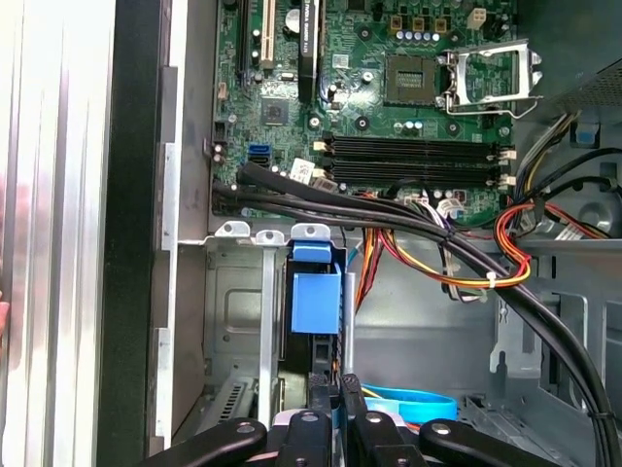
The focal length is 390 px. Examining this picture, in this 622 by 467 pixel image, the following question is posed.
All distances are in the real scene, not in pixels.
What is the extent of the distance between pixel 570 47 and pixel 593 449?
0.26 metres

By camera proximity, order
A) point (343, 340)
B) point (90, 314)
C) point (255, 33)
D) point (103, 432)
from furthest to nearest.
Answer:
point (90, 314) > point (255, 33) > point (343, 340) > point (103, 432)

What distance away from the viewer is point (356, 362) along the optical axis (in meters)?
0.33

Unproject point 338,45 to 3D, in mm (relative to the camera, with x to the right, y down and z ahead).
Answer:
(23, -158, 315)

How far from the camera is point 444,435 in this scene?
4.09 inches

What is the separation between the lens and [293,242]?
175 millimetres

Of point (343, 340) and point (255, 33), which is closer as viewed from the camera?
point (343, 340)

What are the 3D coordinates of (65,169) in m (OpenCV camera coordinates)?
(-0.208, -0.057, 0.322)

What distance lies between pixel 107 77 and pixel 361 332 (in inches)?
12.07

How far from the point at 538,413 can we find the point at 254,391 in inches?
8.22

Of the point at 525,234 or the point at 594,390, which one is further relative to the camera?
the point at 525,234

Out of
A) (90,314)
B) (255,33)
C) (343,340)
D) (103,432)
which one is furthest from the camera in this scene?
(90,314)

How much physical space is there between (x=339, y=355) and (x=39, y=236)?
0.941 feet

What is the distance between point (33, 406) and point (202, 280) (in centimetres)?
18.0

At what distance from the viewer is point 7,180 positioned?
12.65 inches

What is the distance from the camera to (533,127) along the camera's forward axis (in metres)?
0.33

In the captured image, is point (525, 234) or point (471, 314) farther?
point (471, 314)

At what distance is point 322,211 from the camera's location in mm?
241

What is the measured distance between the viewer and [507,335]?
27.2cm

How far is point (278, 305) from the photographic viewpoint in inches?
7.00

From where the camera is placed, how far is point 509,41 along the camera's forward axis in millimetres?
300

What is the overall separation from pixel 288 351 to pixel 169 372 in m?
0.05

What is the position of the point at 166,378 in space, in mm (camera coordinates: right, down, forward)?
(-60, 58, 158)
